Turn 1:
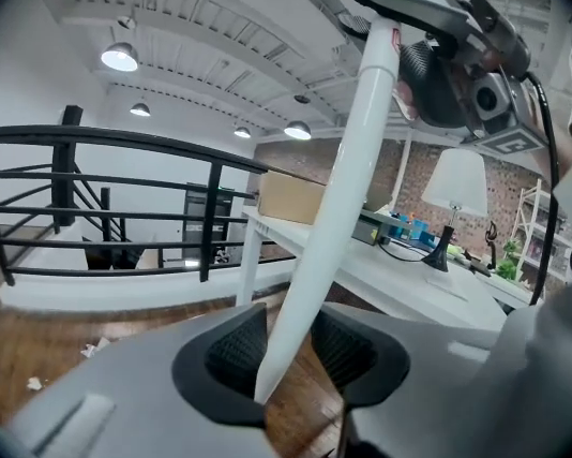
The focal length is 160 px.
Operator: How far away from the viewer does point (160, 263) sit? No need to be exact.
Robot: Somewhere near 4.3m.
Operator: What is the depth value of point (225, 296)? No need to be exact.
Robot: 1.1m.
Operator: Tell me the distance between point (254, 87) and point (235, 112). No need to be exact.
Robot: About 2.1m apart.
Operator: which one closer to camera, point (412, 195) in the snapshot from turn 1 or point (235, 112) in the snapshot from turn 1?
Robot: Point (412, 195) in the snapshot from turn 1, by the look of it.
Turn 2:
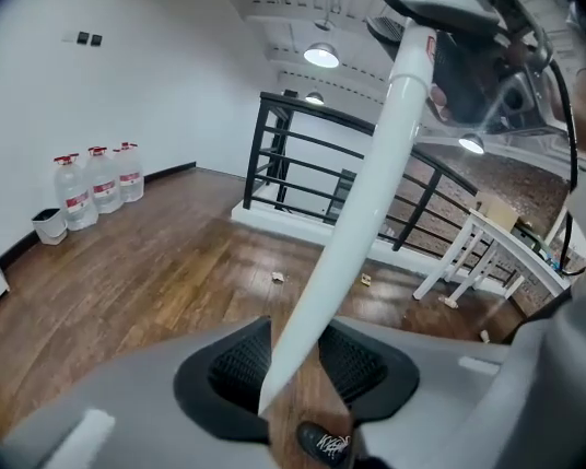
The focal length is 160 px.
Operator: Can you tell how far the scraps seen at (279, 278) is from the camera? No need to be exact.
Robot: The depth is 0.9m.
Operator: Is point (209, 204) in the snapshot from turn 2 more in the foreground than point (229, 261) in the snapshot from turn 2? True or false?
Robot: false
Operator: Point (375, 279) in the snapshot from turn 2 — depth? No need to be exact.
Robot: Somewhere near 1.2m.
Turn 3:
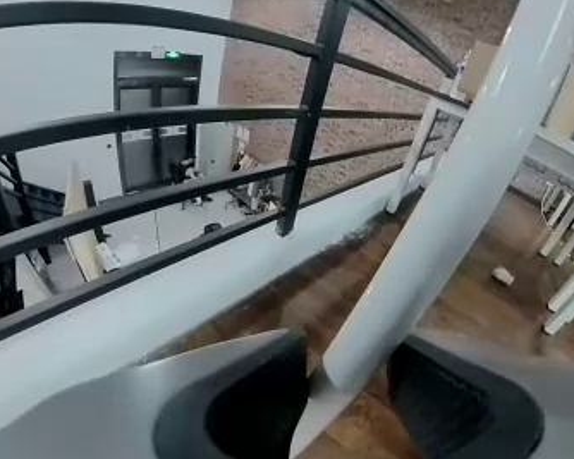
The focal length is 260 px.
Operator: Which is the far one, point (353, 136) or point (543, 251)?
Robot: It's point (353, 136).
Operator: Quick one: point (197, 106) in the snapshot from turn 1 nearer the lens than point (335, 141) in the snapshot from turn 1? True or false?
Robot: false
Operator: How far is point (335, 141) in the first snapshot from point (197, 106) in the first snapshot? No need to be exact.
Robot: About 4.7m, straight-line.
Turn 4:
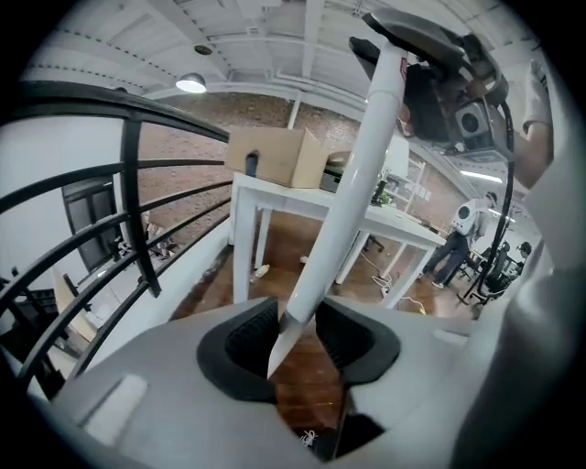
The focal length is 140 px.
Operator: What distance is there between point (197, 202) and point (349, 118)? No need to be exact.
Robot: About 4.5m.
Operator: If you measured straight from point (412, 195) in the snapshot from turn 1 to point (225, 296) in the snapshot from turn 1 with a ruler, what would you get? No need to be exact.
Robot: Estimated: 3.3m.
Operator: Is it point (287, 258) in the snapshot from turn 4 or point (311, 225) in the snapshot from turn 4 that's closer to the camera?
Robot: Point (287, 258) in the snapshot from turn 4.
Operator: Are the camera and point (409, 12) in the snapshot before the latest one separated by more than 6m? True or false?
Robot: false
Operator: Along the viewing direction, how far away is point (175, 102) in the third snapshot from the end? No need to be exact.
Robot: 1.4m.
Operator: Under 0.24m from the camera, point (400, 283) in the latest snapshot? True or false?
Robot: false
